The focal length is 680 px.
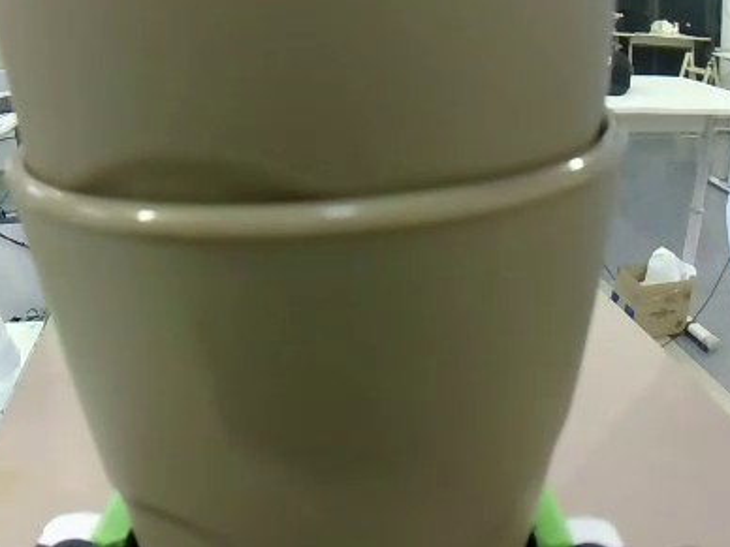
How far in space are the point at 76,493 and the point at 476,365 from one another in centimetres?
44.7

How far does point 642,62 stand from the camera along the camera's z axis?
214.97 inches

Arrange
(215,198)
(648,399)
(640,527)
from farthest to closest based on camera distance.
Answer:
1. (648,399)
2. (640,527)
3. (215,198)

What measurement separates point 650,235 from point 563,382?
333.0 centimetres

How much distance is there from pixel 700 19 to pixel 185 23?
6.811 m

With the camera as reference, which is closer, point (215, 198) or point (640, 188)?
point (215, 198)

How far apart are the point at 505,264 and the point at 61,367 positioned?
24.00 inches

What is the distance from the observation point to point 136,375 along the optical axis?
66 millimetres

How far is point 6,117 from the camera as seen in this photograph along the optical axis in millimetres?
2306

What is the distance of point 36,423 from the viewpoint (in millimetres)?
502

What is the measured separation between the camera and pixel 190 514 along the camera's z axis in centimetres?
7.6

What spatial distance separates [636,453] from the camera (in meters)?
0.468

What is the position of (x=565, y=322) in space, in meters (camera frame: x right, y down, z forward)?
(0.022, 0.005, 0.072)

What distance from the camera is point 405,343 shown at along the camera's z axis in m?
0.062

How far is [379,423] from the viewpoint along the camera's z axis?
0.218 ft

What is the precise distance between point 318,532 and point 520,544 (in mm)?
38

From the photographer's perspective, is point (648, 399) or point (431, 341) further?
point (648, 399)

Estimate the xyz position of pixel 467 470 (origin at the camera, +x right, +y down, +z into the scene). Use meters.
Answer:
(0.012, 0.022, 0.074)

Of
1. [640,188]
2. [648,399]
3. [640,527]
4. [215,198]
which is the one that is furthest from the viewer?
[640,188]

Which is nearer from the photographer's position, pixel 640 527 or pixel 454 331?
pixel 454 331

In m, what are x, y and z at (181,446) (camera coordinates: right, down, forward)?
(-0.019, 0.019, 0.069)

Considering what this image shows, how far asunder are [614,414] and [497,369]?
49.4 centimetres

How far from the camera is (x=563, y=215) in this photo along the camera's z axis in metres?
0.063
